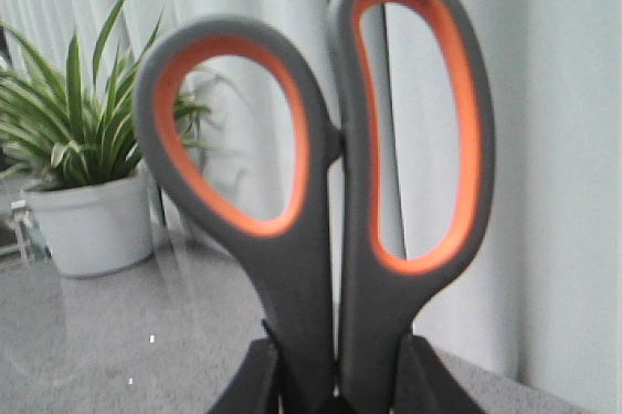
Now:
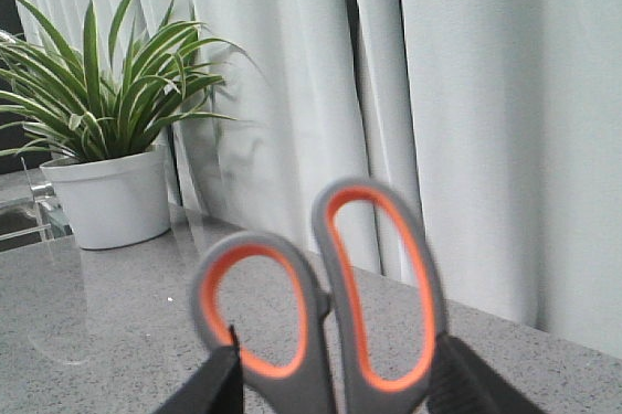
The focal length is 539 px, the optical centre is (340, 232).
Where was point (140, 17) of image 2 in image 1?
[125, 36]
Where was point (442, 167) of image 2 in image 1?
[426, 216]
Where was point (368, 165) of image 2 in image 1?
hidden
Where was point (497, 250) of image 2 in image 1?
[480, 301]
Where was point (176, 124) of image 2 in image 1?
hidden
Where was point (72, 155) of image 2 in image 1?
[54, 180]
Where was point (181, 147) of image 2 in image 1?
hidden
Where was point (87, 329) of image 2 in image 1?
[67, 371]
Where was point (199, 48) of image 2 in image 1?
[185, 76]
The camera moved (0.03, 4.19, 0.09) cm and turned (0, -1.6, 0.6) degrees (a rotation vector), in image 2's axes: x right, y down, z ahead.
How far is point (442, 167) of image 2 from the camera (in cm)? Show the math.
Same point in image 1: (426, 216)
Lens distortion: small
Without the rotation = (426, 216) rotated by (0, 1.6, -0.6) degrees = (441, 215)
Disparity in y = 215 - 167 = 48 px
Pixels from centre = 215 - 232 = -17 px
Depth = (focal length · move down - pixels from centre · move ahead) / disparity = (539 · 4.19 - (-17) · 0.09) / 48 = (2258.41 - (-1.53)) / 48 = 2259.94 / 48 = 47.1 cm
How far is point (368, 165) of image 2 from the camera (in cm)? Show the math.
Same point in image 1: hidden, so can't triangulate
Depth by eye ≈ 57.3 cm
